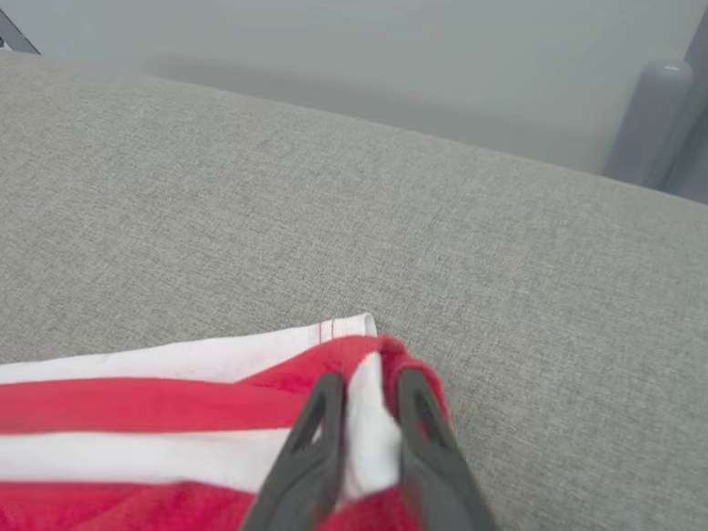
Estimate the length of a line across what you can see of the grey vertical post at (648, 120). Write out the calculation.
Physical size ≈ 4.1 cm
Edge pixels: (626, 111), (671, 129)
Size in the image = sqrt((671 - 626)^2 + (129 - 111)^2) = 48 px
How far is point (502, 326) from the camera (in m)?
0.179
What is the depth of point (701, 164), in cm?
39.3
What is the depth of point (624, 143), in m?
0.409
